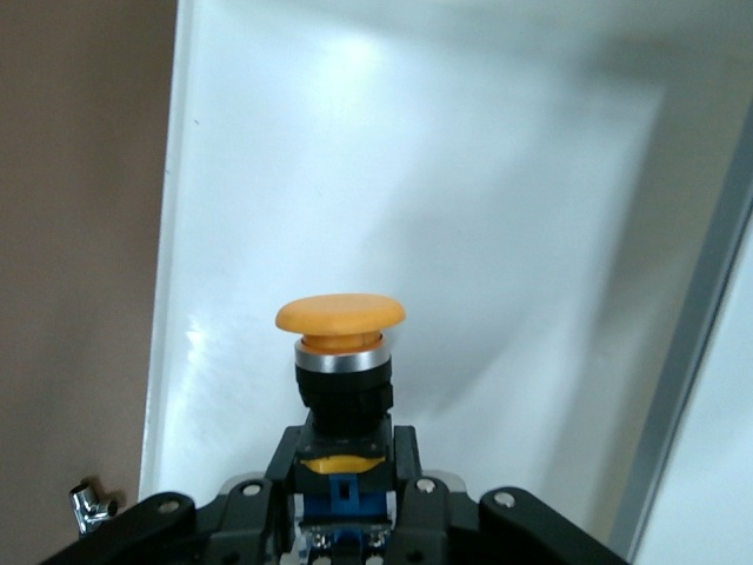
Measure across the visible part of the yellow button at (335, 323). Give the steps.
Actual size ≈ 3.7 cm
Edges: (278, 326), (401, 320)
Apparent size = sqrt((401 - 278)^2 + (326 - 320)^2) = 123 px
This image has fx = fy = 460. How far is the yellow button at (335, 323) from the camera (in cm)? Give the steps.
Depth = focal length * actual size / apparent size = 460 * 3.7 / 123 = 13.8 cm
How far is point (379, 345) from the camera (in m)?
0.136
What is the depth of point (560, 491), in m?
0.230
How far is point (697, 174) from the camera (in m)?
0.193
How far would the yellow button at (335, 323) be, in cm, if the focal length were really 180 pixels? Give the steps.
Depth = focal length * actual size / apparent size = 180 * 3.7 / 123 = 5.4 cm
